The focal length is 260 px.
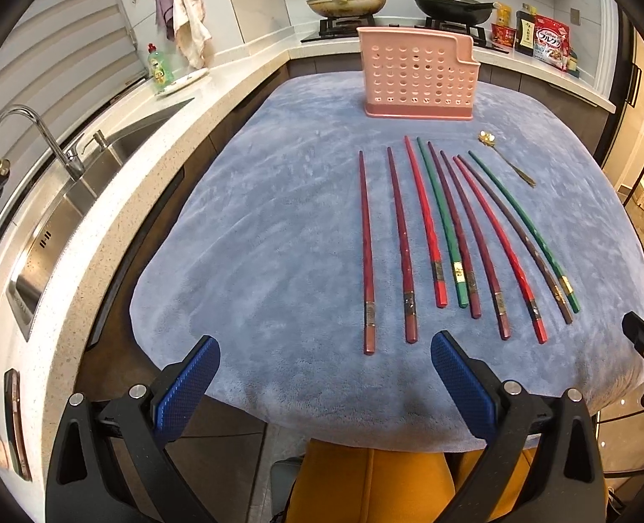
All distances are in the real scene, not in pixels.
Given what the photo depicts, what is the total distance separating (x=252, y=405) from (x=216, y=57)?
3.310ft

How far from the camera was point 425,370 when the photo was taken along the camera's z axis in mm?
164

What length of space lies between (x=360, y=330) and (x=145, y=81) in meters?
1.193

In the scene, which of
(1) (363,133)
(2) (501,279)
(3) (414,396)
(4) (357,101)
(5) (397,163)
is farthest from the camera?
(4) (357,101)

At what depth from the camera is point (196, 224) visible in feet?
0.910

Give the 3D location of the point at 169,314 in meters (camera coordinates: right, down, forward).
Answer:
(-0.147, 0.051, 0.217)

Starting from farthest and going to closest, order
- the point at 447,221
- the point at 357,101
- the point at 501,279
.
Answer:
the point at 357,101 → the point at 447,221 → the point at 501,279

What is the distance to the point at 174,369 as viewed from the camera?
0.259 feet

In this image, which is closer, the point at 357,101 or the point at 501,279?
the point at 501,279

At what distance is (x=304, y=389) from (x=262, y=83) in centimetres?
66.8

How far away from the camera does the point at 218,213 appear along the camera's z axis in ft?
0.926

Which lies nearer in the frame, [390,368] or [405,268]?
[390,368]

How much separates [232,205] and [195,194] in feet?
0.254

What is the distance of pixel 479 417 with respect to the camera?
6.3 cm

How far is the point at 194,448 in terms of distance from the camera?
0.379 meters

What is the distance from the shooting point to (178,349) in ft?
0.660

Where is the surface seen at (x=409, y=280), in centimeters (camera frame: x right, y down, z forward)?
(7.0, 1.5, 20.0)

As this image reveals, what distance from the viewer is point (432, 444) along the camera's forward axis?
0.142m

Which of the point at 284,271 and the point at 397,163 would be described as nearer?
the point at 284,271

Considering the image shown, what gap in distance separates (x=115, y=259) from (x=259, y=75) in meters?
0.541

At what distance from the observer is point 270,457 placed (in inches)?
28.01

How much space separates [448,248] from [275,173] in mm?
217

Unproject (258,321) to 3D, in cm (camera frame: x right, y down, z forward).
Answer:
(-5.2, 4.9, 20.5)
